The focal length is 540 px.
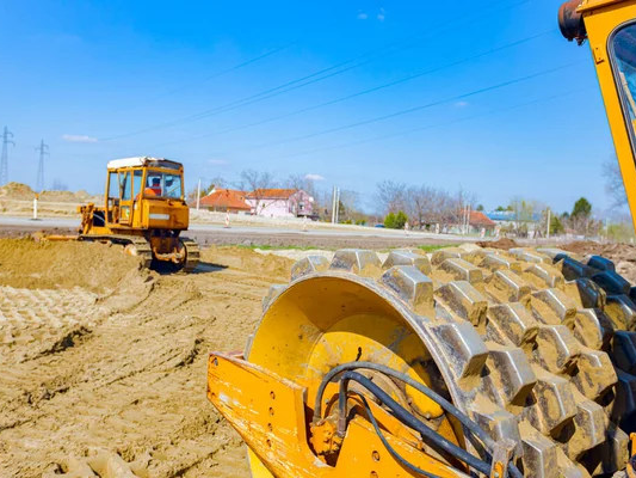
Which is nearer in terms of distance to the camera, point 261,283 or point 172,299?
point 172,299

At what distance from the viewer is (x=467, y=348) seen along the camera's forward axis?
1676 mm

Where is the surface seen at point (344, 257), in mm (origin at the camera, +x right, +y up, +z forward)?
(105, -74, 2163)

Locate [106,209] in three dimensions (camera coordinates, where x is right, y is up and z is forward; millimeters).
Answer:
(-5379, 745, 13642)

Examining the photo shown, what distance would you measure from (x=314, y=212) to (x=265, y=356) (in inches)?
2891

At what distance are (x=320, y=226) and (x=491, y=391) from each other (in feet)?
135

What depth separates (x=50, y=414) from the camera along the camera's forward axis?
4.54 meters

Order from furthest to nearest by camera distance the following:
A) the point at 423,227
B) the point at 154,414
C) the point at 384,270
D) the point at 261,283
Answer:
the point at 423,227, the point at 261,283, the point at 154,414, the point at 384,270

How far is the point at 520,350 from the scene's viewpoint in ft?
6.04

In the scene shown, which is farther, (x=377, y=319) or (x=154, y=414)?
(x=154, y=414)

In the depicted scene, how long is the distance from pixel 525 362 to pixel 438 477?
468 millimetres

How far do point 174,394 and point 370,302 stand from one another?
11.3 feet

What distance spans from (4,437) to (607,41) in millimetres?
4578

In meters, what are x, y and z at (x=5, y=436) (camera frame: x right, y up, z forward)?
(-2.38, -1.51, 4.08)

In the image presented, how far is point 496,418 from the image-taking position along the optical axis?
1633 mm

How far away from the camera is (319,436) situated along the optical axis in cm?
219

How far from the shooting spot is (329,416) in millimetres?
2255

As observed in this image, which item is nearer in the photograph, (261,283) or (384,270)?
(384,270)

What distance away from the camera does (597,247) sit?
20388 millimetres

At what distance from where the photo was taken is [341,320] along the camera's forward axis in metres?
2.52

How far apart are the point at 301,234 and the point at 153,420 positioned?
24.8 metres

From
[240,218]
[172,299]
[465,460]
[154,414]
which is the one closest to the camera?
[465,460]

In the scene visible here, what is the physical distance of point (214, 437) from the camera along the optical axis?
4.26 m
